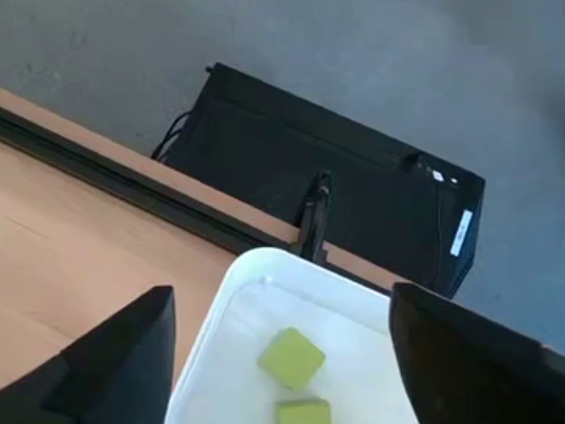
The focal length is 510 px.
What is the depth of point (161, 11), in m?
1.362
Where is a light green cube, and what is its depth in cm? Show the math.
Location: (291, 359)
Edge pixels: (272, 343), (313, 375)
Size in the image = √((313 - 272)² + (375 - 343)²) = 52 px
Physical size ≈ 3.2 cm
Depth = focal length · physical size / size in the image = 510 · 3.2 / 52 = 31.4 cm
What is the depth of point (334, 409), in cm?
33.9
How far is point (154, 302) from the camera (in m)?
0.092
